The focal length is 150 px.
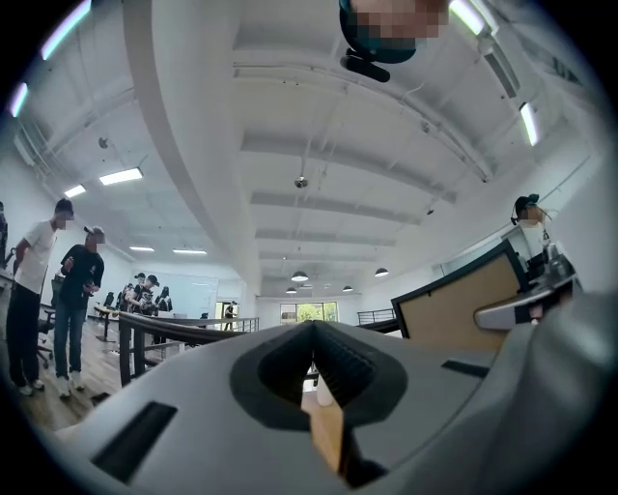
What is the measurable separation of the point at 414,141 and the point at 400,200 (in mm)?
1723

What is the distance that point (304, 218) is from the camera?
3862 mm

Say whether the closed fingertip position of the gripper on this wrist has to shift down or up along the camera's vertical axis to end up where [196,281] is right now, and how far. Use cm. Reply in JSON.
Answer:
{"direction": "down", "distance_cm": 107.6}

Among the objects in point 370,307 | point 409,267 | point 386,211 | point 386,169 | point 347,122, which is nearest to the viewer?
point 347,122

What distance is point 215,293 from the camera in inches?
160.92

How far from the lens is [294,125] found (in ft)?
6.049

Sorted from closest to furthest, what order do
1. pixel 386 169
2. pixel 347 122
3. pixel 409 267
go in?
pixel 347 122
pixel 386 169
pixel 409 267

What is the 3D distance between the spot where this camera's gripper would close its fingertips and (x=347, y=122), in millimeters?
2644

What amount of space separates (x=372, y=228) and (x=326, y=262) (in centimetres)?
216.5

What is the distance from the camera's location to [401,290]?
4843 mm

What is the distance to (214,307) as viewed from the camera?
3914 millimetres

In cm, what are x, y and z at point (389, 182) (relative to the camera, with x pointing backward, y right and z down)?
(-289.1, 184.9, -147.4)

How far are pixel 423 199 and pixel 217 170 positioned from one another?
4687 millimetres

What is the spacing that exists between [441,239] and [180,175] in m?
6.197

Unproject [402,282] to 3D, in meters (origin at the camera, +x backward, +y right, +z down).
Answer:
(-4.924, 3.595, 1.352)

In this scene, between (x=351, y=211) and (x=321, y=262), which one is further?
(x=321, y=262)

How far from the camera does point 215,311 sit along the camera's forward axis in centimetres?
386.7

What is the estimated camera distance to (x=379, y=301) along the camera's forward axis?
17.637 feet

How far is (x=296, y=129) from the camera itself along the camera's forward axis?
1900mm

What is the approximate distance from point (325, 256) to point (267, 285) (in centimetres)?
261.5

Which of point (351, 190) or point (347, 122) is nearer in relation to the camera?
point (347, 122)

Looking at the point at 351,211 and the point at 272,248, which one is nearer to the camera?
the point at 351,211

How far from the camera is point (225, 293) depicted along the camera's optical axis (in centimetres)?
420.3

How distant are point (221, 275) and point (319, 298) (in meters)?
3.788

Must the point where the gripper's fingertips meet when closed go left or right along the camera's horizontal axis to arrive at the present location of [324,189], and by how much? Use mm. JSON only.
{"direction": "right", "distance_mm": 375}

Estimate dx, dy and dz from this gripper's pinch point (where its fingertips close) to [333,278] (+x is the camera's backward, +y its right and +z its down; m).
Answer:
(-6.143, 1.122, 1.332)

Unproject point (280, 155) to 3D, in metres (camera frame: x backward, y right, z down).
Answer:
(-2.213, -0.462, -1.563)
